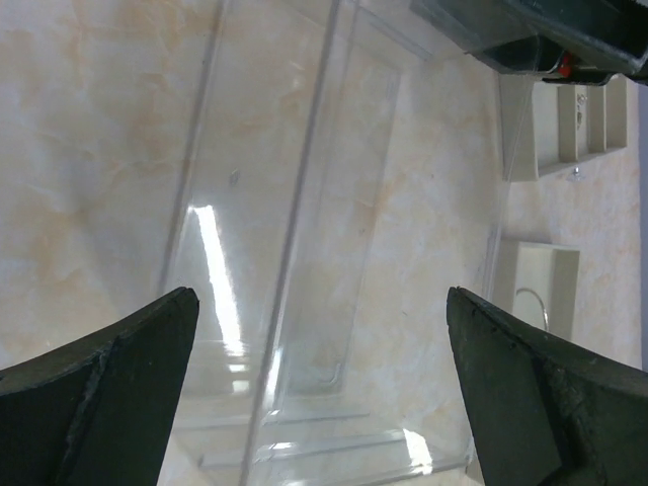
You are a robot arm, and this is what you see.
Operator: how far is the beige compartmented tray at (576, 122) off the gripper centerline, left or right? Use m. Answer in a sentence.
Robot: The horizontal offset in the image from the tool tip to the beige compartmented tray at (576, 122) is 0.269 m right.
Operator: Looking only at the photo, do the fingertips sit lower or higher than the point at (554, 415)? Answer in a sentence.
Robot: The fingertips are higher in the photo.
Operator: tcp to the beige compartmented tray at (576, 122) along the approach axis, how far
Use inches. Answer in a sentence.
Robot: The beige compartmented tray at (576, 122) lies ahead of the gripper tips, along the gripper axis, by 12.2 in.
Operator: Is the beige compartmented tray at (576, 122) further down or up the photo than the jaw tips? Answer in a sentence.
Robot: In the photo, the beige compartmented tray at (576, 122) appears further up.
